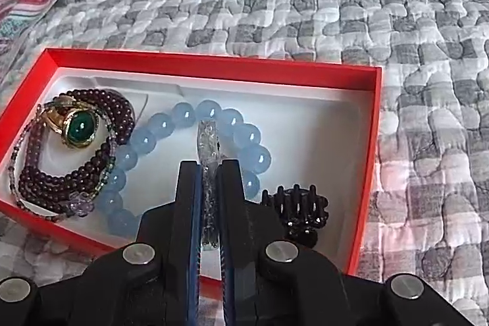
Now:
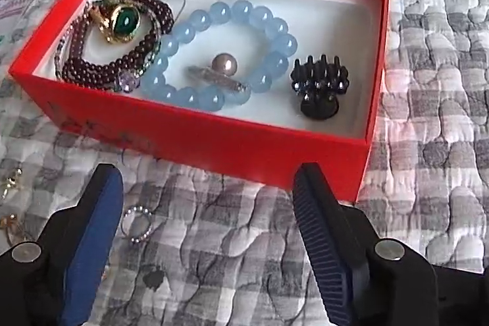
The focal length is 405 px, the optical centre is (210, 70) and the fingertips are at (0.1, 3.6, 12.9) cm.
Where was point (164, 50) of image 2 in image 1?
[121, 164]
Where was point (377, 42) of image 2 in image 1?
[366, 144]
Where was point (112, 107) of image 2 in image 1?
[64, 234]
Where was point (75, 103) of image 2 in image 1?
[31, 222]
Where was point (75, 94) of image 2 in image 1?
[27, 216]
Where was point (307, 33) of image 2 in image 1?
[283, 138]
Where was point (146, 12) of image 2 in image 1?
[102, 116]
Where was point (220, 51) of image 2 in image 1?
[186, 157]
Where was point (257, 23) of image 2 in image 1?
[224, 129]
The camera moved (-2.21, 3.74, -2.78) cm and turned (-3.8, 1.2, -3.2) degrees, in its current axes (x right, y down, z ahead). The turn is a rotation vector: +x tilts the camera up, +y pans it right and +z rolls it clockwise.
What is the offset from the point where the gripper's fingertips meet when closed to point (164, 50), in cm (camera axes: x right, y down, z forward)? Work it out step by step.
Same point in image 1: (121, 164)
Lens distortion: small
Corrected for the turn = (121, 164) rotated by (3.8, -1.2, 3.2) degrees = (109, 131)
Shift in y = 131 - 50 = 81 px
Pixels from centre = 131 - 70 = 61 px
Depth = (focal length · move down - pixels from centre · move ahead) / shift = (405 · 3.74 - 61 · (-2.78)) / 81 = (1514.7 - (-169.58)) / 81 = 1684.28 / 81 = 20.8 cm
Right of the camera = (x - centre x) · depth / focal length = (164 - 210) · 20.8 / 405 = -2.4 cm
Down from the camera = (y - centre y) · depth / focal length = (50 - 70) · 20.8 / 405 = -1.0 cm
Offset = (right, down, depth) - fingertips = (-2.4, -1.0, 20.8) - (0.1, 3.6, 12.9) = (-2.5, -4.6, 7.9) cm
Is that point where the fingertips would close? no
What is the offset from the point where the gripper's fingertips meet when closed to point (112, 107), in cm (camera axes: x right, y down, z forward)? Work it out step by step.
Same point in image 1: (64, 234)
Lens distortion: too large to triangulate
Estimated depth ≈ 17.7 cm
Right of the camera = (x - centre x) · depth / focal length = (112 - 210) · 17.7 / 405 = -4.3 cm
Down from the camera = (y - centre y) · depth / focal length = (107 - 70) · 17.7 / 405 = 1.6 cm
Offset = (right, down, depth) - fingertips = (-4.3, 1.6, 17.7) - (0.1, 3.6, 12.9) = (-4.4, -2.0, 4.8) cm
Is that point where the fingertips would close? no
